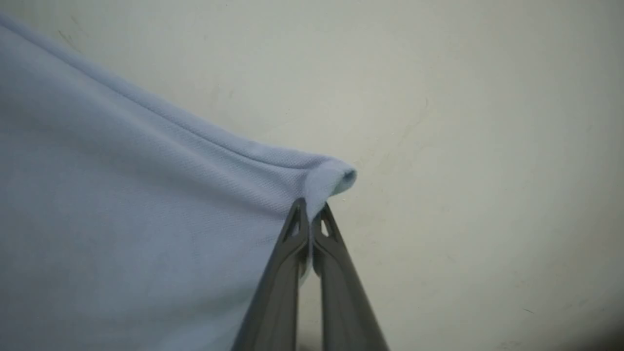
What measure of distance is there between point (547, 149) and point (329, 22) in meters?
0.31

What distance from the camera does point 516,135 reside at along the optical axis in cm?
29.0

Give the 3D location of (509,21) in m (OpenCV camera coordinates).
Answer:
(0.216, -0.167, 0.251)

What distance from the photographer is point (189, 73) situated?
0.26 meters

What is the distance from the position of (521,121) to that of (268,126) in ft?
1.00

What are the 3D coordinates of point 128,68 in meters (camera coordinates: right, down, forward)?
(-0.203, -0.119, 0.262)

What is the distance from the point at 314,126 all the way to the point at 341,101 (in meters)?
0.04

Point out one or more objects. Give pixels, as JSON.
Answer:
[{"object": "garment", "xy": [146, 219]}]

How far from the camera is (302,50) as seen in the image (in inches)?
10.13

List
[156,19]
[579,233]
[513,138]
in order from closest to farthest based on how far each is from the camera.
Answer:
[156,19], [513,138], [579,233]

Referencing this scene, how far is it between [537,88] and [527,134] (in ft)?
0.18

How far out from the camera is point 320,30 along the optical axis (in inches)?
9.96

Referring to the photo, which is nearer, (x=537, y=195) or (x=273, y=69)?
(x=273, y=69)

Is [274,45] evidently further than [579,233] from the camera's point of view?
No

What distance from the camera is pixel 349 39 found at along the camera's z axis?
257mm

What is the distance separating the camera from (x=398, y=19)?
0.25 meters

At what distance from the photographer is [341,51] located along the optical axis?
0.853 feet

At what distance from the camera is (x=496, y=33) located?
0.835 feet
